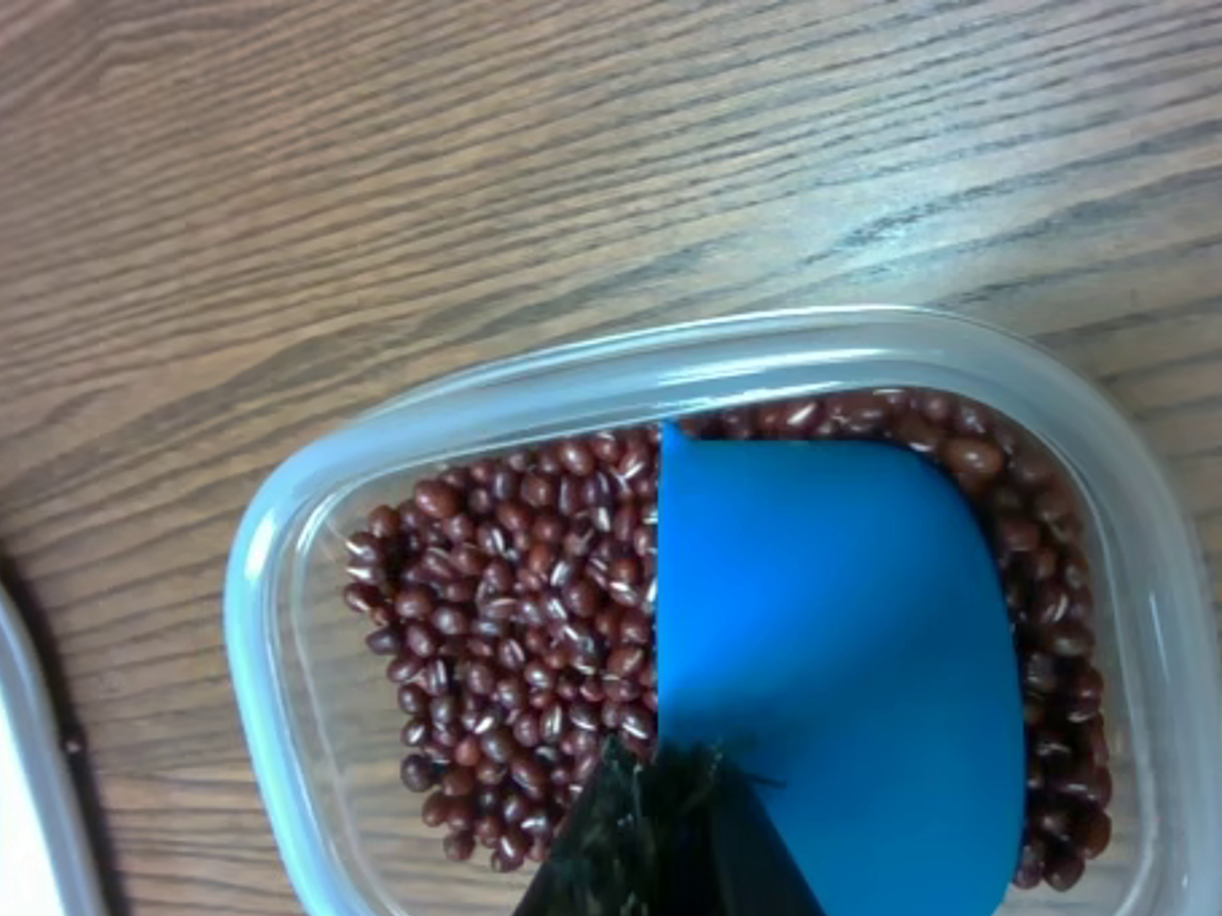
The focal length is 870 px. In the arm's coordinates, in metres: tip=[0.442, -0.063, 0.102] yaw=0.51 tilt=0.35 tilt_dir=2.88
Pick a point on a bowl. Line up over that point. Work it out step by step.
Bowl: at (320, 769)
Going straight down, the gripper lands at: (817, 549)
Error right in the picture ≈ -0.085 m
Error up in the picture ≈ -0.033 m
Picture right, in the arm's axes = (cos(yaw), sin(yaw)) = (cos(0.51), sin(0.51)) = (0.873, 0.488)
Picture up, in the arm's axes = (-sin(yaw), cos(yaw)) = (-0.488, 0.873)
Move = error right · picture right + error up · picture up = -0.085 · (0.873, 0.488) + (-0.033) · (-0.488, 0.873) = (-0.058, -0.070) m
New position = tip + move = (0.442, -0.063) + (-0.058, -0.070) = (0.384, -0.133) m
Distance to move = √((-0.058)² + (-0.070)²) = 0.091 m
Already lined up (within 0.02 m)? 0.091 ≥ 0.02, so no
